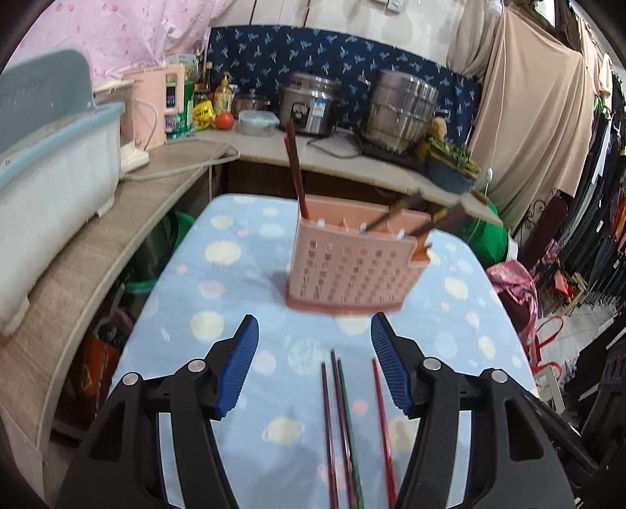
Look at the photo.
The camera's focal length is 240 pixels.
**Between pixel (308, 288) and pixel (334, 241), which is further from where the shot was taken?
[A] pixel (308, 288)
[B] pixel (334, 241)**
[A]

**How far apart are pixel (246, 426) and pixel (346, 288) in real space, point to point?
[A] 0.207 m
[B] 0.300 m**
[A]

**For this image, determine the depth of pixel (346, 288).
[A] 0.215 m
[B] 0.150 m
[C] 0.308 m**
[C]

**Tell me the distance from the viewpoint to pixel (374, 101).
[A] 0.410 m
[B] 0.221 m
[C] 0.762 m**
[C]

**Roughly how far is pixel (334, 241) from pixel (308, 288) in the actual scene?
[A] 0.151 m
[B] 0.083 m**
[B]

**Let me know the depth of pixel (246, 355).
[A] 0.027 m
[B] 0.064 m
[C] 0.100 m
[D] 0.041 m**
[C]

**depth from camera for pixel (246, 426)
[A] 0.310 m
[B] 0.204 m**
[B]

